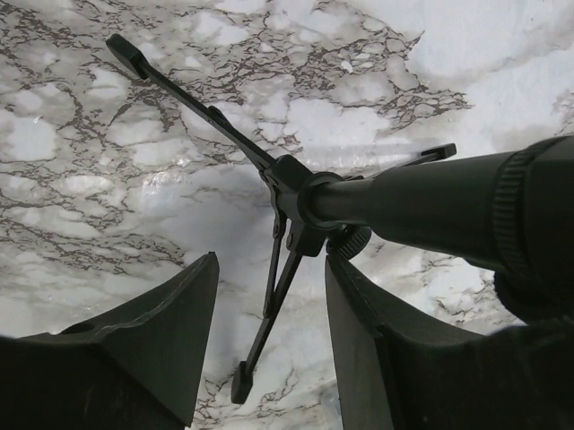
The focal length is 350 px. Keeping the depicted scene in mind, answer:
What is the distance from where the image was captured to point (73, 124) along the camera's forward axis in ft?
0.564

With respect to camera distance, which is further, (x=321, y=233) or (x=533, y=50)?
(x=533, y=50)

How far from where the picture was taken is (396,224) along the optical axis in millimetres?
83

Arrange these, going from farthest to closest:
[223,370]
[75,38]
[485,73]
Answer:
1. [485,73]
2. [223,370]
3. [75,38]

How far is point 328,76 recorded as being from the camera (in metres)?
0.205

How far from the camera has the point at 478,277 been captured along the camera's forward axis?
24.6 centimetres

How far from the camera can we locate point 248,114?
19.5cm

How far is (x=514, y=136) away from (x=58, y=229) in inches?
11.40

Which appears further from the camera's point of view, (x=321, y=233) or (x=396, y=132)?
(x=396, y=132)

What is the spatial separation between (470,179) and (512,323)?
0.246m

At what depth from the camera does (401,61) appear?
21.7 centimetres

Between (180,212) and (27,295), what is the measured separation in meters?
0.084

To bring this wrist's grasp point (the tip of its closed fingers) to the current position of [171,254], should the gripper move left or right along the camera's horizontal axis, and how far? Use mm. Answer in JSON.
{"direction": "left", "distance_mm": 57}

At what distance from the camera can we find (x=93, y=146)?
175 mm

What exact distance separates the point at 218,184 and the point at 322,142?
65 mm

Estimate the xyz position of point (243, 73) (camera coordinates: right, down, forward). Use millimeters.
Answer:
(-25, -80, 192)

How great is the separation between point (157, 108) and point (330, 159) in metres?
0.100

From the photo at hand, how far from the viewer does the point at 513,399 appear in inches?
1.31

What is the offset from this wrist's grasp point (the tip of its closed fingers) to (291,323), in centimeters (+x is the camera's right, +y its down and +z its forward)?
(0.8, 4.4, 6.2)

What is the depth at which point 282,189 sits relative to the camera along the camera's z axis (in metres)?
0.149

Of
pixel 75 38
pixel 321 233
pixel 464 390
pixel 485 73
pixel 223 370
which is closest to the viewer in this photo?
pixel 464 390

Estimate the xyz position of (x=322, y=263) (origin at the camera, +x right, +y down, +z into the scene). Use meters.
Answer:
(0.020, 0.027, 0.213)

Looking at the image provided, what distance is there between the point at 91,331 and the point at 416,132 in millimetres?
211

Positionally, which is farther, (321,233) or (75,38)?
(75,38)

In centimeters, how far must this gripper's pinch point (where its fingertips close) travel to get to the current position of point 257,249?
5.4

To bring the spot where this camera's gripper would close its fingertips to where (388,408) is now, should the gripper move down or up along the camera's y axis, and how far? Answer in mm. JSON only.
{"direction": "down", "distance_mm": 17}

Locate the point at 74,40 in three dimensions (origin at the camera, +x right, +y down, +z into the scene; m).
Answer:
(-0.105, -0.087, 0.169)
